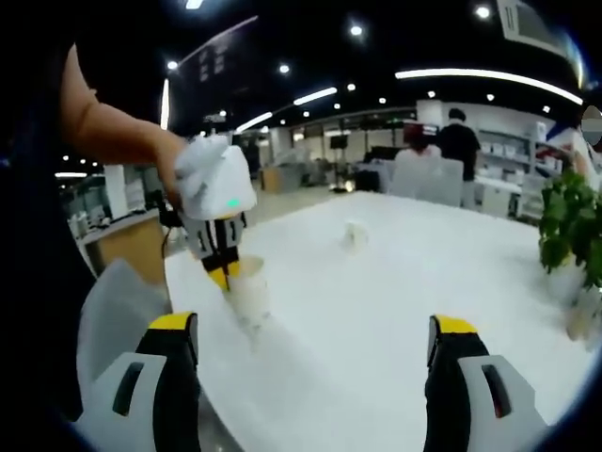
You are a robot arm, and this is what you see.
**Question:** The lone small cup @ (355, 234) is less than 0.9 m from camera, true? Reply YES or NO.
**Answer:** YES.

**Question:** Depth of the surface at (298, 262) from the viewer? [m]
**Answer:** 0.51

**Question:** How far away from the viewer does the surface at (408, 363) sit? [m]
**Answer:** 0.21

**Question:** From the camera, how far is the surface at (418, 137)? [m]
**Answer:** 2.40

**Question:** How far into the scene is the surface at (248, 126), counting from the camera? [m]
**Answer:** 5.40

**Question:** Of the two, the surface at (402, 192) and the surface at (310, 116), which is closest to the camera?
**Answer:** surface at (402, 192)

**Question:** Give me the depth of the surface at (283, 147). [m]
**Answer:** 5.70

